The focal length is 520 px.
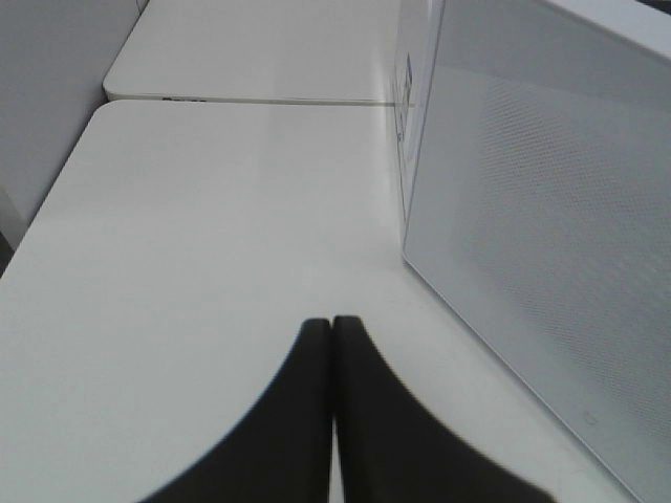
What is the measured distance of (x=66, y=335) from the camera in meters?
0.400

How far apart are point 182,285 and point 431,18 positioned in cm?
28.1

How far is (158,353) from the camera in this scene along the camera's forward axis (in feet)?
1.274

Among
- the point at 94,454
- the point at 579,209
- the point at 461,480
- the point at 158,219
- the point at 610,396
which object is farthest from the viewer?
the point at 158,219

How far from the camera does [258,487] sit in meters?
0.061

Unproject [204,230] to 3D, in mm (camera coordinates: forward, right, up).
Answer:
(476, -118, -1)

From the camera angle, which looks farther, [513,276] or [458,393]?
[458,393]

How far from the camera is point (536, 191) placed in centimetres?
28.5

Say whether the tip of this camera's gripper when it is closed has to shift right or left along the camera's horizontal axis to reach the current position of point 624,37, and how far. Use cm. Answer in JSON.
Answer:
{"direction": "right", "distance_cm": 11.9}

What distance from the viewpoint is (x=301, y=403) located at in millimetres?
82

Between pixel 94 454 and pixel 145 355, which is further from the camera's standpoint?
pixel 145 355

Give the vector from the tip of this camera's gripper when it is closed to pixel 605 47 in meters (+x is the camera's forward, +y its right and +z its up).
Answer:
(0.100, 0.115, 0.108)

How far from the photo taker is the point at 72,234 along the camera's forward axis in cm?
47.4

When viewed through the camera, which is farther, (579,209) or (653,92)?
(579,209)

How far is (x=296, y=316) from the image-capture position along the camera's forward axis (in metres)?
0.409

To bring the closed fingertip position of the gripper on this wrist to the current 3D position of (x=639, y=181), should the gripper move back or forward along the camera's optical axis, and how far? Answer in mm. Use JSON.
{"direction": "forward", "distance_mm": 111}

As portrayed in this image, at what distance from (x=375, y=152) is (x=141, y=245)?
25.4 centimetres

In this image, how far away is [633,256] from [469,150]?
11.1 centimetres

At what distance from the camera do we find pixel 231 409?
14.10 inches

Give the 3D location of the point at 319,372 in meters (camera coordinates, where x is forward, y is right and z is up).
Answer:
(0.093, -0.003, -0.026)

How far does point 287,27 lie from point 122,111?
27.4 centimetres

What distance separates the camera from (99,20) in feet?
2.089

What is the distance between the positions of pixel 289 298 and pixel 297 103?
286mm

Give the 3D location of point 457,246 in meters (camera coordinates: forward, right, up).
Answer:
(0.368, 0.088, -0.013)

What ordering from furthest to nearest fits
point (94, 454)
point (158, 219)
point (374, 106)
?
point (374, 106) → point (158, 219) → point (94, 454)

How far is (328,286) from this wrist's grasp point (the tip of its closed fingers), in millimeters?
310

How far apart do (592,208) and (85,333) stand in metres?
0.361
